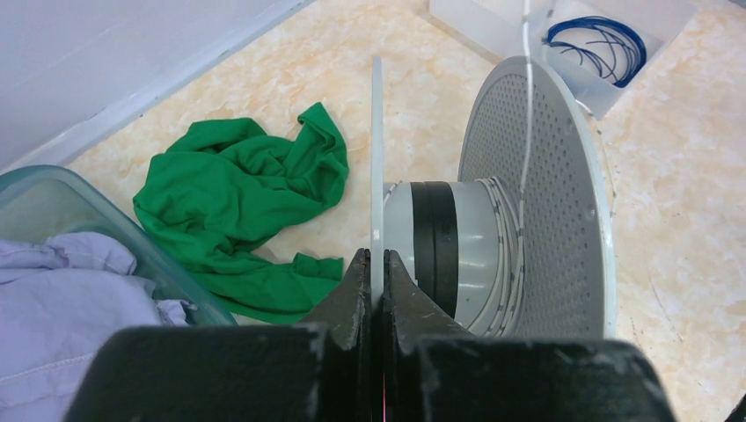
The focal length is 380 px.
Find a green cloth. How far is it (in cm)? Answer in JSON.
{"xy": [239, 184], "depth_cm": 41.5}
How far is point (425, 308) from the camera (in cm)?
8.9
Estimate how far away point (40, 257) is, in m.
0.410
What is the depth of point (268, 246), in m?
0.432
